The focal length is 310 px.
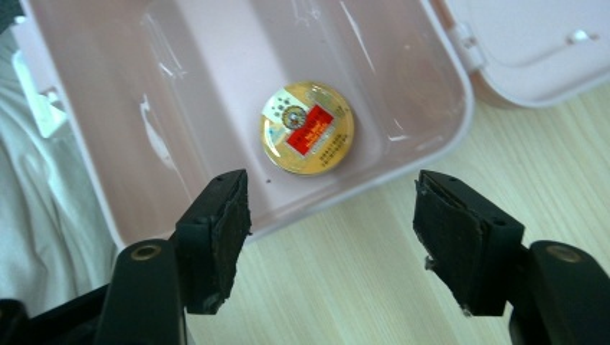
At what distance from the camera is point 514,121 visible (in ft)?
0.831

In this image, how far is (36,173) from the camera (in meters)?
0.273

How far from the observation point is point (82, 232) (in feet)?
0.900

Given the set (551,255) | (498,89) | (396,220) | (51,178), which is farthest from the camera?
(51,178)

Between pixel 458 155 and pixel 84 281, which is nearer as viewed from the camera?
pixel 458 155

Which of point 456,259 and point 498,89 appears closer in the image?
point 456,259

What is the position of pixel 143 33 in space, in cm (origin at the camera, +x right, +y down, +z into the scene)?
(-13.6, -11.7, 26.2)

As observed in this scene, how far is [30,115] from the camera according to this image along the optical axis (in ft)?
0.974

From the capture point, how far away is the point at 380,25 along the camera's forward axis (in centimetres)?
25.4

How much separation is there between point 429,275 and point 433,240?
18.1 centimetres

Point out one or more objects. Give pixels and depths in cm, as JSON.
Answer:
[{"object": "tin", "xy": [308, 128], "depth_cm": 23.0}]

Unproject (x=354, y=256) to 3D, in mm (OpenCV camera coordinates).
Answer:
(40, 68, 250)

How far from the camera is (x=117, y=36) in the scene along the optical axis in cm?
24.9

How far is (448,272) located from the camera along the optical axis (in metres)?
0.082

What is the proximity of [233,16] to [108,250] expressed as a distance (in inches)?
9.24

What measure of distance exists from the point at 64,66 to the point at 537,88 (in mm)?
218

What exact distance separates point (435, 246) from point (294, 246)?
173 millimetres

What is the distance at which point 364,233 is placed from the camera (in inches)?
9.87
